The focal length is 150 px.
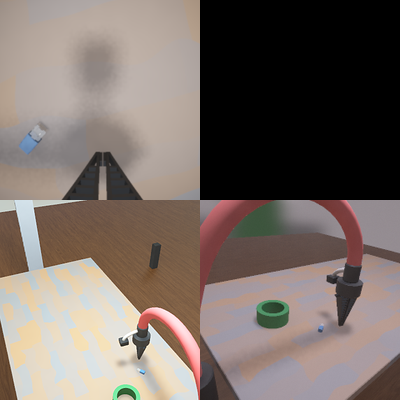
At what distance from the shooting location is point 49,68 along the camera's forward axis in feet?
0.42

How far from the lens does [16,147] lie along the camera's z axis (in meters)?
0.15

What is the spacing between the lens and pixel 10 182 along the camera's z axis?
160 millimetres

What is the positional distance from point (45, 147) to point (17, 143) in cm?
3.8

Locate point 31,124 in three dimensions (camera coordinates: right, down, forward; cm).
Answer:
(-7.1, 2.6, 13.9)

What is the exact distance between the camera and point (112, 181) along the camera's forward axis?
8.9 centimetres

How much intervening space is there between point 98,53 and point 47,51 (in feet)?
0.15

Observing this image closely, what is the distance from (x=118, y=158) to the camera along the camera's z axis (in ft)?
0.47

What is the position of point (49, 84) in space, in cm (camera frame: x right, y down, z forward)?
(-4.7, -1.4, 13.0)

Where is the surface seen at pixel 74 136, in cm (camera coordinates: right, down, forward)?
(-2.5, 3.6, 13.9)

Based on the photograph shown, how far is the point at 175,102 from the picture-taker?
5.07 inches

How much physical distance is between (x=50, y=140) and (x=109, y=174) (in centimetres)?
7.5

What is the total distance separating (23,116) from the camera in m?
0.14

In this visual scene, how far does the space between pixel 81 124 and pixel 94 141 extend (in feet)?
0.07

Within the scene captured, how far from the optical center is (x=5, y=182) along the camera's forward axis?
0.530 ft

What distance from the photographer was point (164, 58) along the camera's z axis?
12.1 cm

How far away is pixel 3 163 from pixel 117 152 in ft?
0.49
